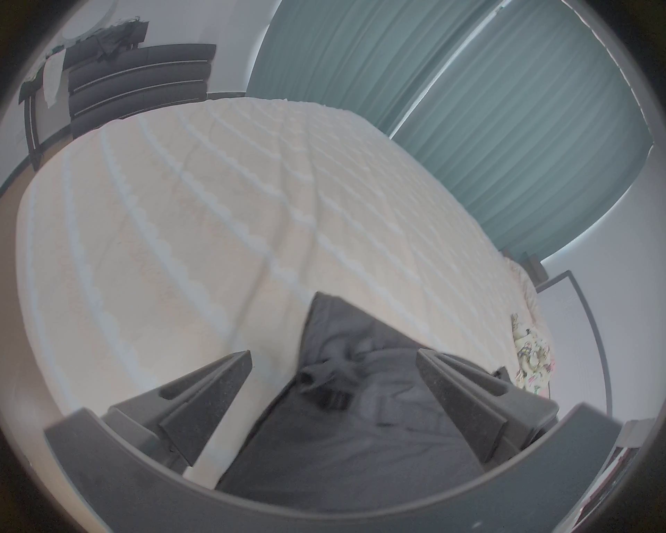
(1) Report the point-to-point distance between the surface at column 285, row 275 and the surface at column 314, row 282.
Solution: 1.3 inches.
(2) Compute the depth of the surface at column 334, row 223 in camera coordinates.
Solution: 10.3 inches.
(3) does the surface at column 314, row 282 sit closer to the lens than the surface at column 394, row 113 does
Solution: Yes.
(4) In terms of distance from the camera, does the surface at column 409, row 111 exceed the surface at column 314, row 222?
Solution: Yes.
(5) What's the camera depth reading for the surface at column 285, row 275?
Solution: 7.2 inches.
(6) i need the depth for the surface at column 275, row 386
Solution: 5.0 inches.
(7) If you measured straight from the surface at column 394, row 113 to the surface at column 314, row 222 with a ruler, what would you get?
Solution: 59.6 inches.
